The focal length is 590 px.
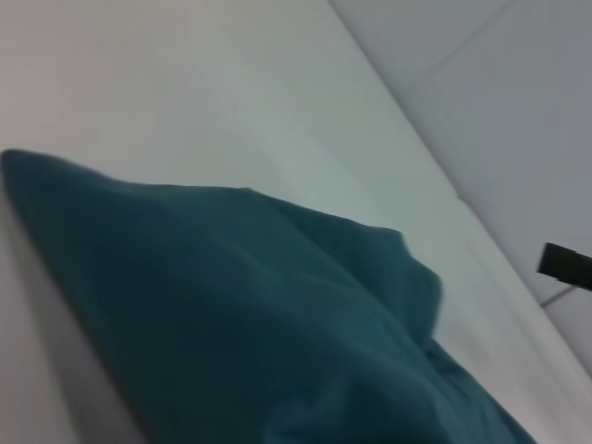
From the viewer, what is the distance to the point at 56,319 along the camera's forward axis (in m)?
0.213

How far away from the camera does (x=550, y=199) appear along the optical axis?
81.5cm

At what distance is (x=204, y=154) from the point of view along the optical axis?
0.371 metres

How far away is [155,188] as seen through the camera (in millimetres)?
295

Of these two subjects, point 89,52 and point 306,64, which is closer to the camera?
point 89,52

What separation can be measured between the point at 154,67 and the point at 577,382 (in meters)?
0.586

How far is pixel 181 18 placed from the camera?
488 millimetres

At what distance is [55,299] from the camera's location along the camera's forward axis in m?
0.219

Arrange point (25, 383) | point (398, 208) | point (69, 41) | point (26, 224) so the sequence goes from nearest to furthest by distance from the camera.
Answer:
point (25, 383), point (26, 224), point (69, 41), point (398, 208)

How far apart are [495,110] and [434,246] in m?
0.353

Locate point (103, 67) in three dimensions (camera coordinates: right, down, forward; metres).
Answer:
(-0.112, -0.090, 0.347)

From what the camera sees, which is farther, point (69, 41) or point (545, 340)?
point (545, 340)

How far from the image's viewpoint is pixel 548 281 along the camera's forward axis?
2.643ft

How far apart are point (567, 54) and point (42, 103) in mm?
746

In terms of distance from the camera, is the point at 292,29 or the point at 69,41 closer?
the point at 69,41

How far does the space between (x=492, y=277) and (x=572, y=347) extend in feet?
0.583

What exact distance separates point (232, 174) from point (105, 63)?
9.9cm

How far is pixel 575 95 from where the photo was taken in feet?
2.651

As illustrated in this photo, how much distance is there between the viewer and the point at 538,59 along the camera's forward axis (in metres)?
0.840

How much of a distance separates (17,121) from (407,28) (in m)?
0.807

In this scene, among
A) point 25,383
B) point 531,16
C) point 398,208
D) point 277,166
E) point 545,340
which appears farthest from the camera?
point 531,16

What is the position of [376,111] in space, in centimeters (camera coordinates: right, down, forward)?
(10.8, -14.9, 80.1)

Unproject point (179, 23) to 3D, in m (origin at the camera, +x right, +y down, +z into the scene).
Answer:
(-0.093, -0.158, 0.476)
